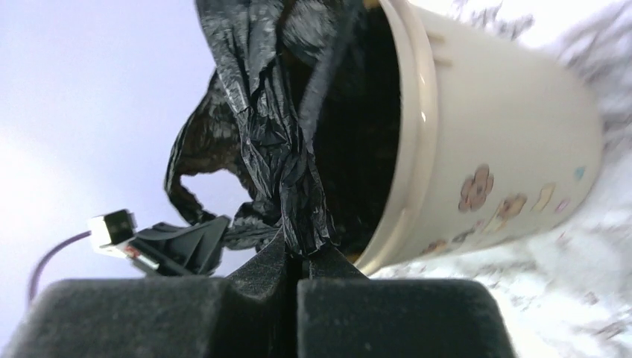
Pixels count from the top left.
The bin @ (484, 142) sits 7.7 inches from the camera.
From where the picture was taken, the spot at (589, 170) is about 10.6 inches away.
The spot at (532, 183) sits 9.1 inches from the camera.
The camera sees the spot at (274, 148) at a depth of 4.1 inches.
